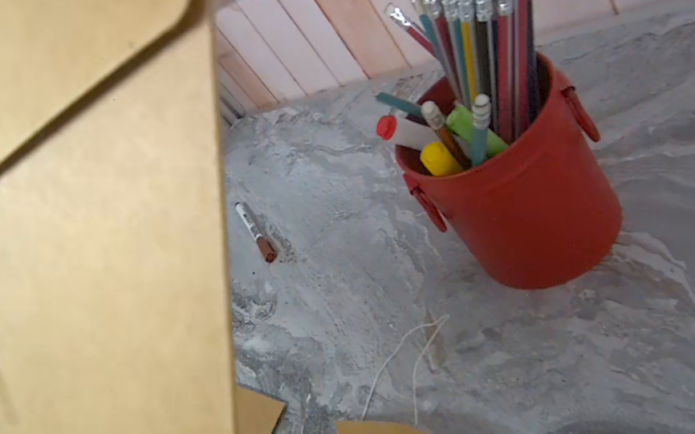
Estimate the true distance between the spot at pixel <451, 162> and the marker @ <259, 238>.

34.1 centimeters

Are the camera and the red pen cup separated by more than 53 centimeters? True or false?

False

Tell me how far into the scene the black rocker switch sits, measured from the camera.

Not in frame

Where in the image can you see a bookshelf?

Can't see any bookshelf

